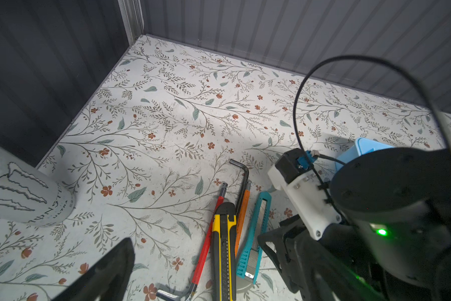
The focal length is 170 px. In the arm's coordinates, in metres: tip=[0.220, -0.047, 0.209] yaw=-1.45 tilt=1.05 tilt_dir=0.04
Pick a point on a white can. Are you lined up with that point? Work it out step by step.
White can: pixel (18, 195)
Spot straight below the gripper: (196, 261)
Error right in the picture ≈ -0.200 m
Error up in the picture ≈ 0.055 m
Picture right, in the arm's axes = (cos(yaw), sin(yaw)) = (cos(-1.45), sin(-1.45)) = (0.121, -0.993)
Picture up, in the arm's axes = (-sin(yaw), cos(yaw)) = (0.993, 0.121)
Move = error right × picture right + error up × picture up = -0.200 × (0.121, -0.993) + 0.055 × (0.993, 0.121) = (0.030, 0.205) m
New position = tip + move = (0.220, -0.047) + (0.030, 0.205) = (0.250, 0.158) m
Length of the move = √(0.030² + 0.205²) = 0.207 m
Lined up (within 0.02 m)? 0.207 ≥ 0.02, so no
